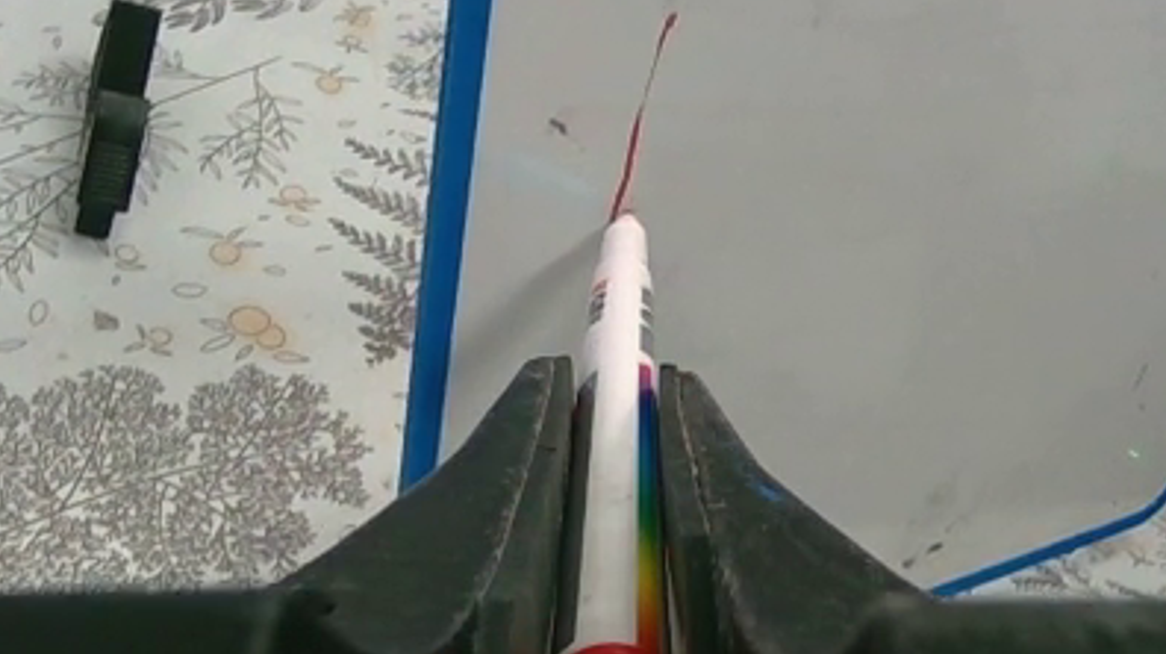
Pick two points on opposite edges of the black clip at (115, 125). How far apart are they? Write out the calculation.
Actual size: about 6.6 cm
Edges: (103, 238), (129, 4)
Size in pixels = sqrt((129 - 103)^2 + (238 - 4)^2) = 235 px
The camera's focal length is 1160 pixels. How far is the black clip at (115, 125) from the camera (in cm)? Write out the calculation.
Distance from the camera = focal length * actual size / size in pixels = 1160 * 6.6 / 235 = 32.6 cm
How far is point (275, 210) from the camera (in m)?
0.345
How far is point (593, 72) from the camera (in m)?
0.201
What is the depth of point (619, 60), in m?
0.203
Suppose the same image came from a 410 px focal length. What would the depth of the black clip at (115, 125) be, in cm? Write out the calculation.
Distance from the camera = focal length * actual size / size in pixels = 410 * 6.6 / 235 = 11.5 cm
